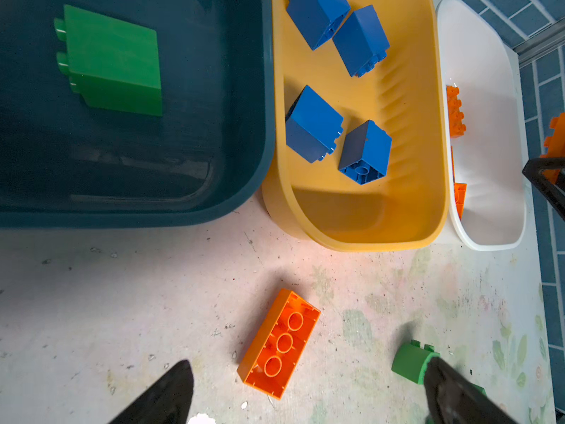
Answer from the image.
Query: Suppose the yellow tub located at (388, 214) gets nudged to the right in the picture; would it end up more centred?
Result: No
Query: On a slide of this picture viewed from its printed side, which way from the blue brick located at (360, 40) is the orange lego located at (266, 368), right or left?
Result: Left
